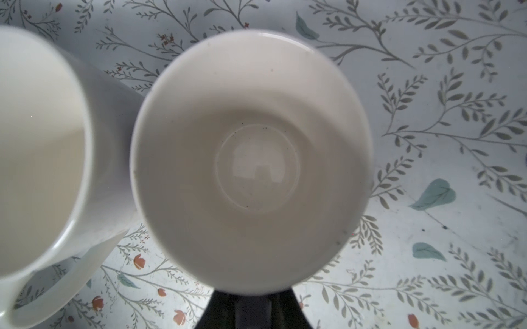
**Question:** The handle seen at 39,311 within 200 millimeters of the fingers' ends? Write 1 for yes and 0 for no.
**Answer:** 1

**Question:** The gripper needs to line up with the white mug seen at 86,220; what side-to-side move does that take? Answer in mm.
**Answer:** left: 56

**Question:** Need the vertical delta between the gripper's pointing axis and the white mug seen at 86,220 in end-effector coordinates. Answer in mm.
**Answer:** up: 42

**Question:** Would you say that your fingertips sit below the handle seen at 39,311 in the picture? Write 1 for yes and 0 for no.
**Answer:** 0

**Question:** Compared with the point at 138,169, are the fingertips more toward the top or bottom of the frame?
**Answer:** bottom

